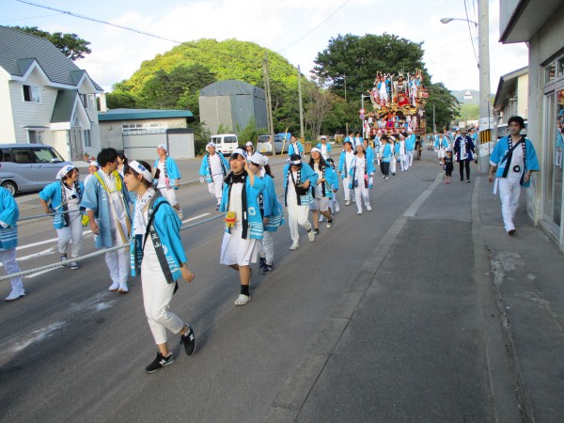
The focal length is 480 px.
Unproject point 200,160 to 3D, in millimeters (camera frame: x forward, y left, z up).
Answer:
(39656, 6683, 4211)

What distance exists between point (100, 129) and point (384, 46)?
40302 millimetres

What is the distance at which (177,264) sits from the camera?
4.07 metres

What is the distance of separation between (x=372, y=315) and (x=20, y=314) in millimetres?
4124

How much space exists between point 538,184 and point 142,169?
283 inches

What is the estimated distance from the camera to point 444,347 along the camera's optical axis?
4.39 meters

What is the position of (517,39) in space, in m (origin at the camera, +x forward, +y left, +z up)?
(9.20, -4.49, 3.29)

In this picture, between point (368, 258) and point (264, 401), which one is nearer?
point (264, 401)

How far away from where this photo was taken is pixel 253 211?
573cm

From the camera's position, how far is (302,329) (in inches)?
193

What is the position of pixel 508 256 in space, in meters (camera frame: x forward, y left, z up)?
(6.84, -3.20, -0.63)

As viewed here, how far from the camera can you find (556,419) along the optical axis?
10.1 feet

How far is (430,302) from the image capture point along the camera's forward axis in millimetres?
5500

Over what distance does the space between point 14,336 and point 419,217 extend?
8.15 meters

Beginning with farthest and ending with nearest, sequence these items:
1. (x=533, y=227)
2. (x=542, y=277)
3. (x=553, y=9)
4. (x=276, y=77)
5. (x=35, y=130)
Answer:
(x=276, y=77) → (x=35, y=130) → (x=533, y=227) → (x=553, y=9) → (x=542, y=277)

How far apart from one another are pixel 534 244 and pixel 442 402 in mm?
4751

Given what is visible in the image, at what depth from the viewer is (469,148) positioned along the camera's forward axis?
54.7ft

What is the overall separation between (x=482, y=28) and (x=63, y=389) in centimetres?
1779

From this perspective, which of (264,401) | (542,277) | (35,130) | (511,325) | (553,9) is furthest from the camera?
(35,130)

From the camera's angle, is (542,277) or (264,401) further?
(542,277)

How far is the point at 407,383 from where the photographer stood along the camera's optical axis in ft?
12.4

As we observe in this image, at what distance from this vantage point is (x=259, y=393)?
373 cm

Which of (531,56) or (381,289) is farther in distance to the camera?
(531,56)
